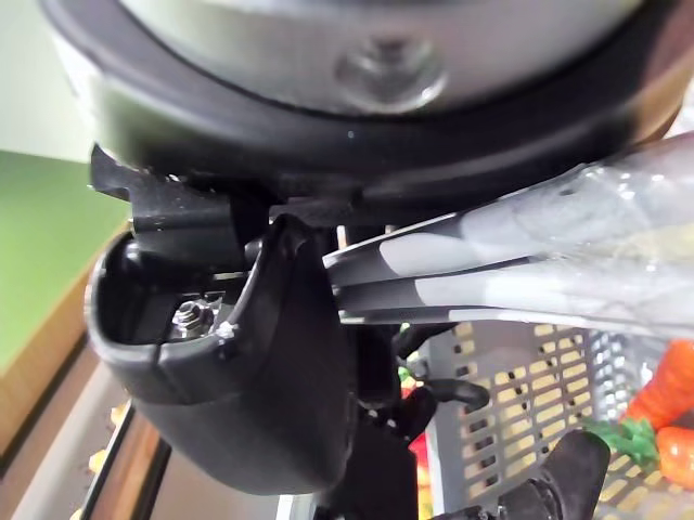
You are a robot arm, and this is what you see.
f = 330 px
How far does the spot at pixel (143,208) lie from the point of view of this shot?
6.2 cm
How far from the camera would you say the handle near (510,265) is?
6.6 cm
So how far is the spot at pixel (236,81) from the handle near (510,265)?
5.9 cm
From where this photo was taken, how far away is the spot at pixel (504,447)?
26.0 cm
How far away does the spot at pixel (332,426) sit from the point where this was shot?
7.4 cm
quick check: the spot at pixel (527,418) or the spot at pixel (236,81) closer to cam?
the spot at pixel (236,81)
